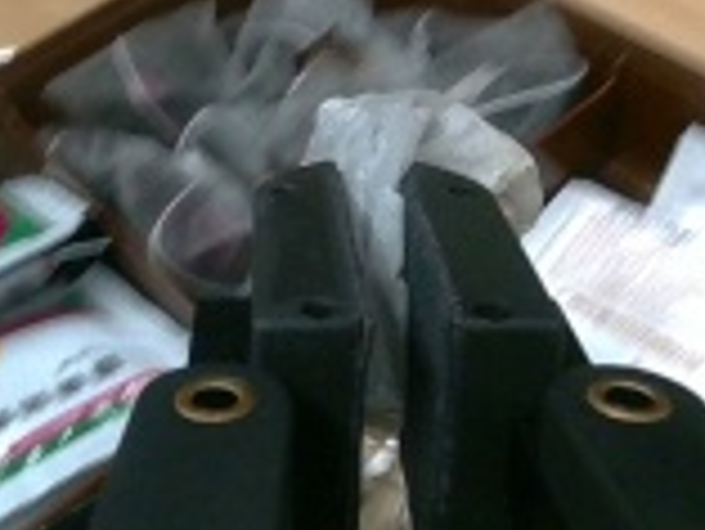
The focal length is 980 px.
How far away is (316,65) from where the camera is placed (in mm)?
262

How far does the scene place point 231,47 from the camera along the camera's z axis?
0.284 m

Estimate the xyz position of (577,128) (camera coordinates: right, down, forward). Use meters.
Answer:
(0.056, -0.035, 0.252)

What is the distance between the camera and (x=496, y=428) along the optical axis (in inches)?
3.14

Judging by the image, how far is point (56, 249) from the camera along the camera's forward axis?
0.782 ft

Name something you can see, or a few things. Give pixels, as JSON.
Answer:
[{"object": "clear packet", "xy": [374, 150]}]

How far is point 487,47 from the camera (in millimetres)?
262

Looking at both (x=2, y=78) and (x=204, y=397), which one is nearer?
(x=204, y=397)

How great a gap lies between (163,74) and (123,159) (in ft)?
0.108

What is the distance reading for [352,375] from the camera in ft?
0.259

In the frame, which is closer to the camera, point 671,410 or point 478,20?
point 671,410

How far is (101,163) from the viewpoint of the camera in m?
0.263

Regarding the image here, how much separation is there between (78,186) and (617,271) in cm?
13.9

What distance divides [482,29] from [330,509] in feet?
0.682

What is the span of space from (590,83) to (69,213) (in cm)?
13.8

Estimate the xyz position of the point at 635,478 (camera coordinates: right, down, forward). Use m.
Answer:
(0.018, 0.014, 0.066)

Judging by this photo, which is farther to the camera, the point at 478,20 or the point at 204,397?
the point at 478,20

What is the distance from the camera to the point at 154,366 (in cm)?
22.1
